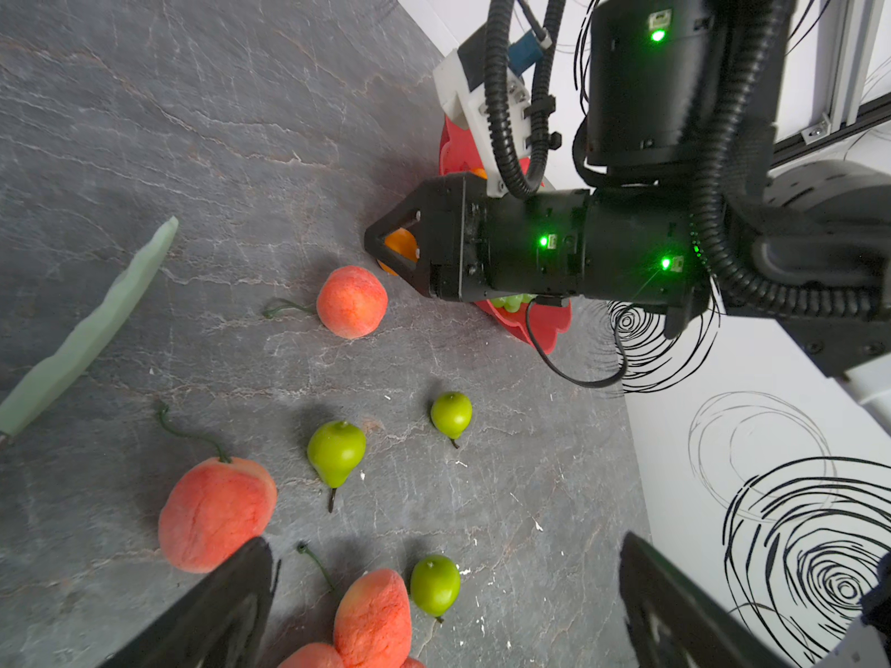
Operator: Is the peach located at [371, 629] on the gripper's right or left side?
Robot: left
Operator: what sideways move puts the gripper in line with the pale green handle (cm)? A rough figure will do. Just the number. Positive means right.
Robot: -13
Operator: To aim at the pale green handle, must I shift up or down in what my camera sees?
Robot: up
